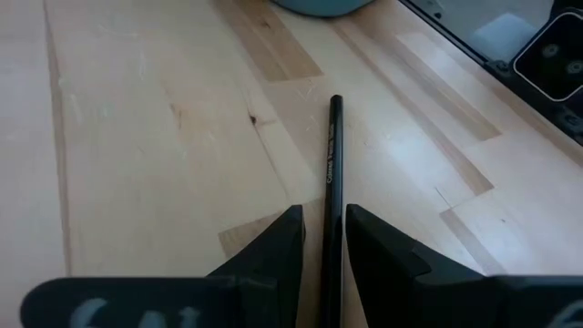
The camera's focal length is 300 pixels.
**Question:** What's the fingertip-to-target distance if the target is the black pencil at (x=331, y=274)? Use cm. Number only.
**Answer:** 2.7

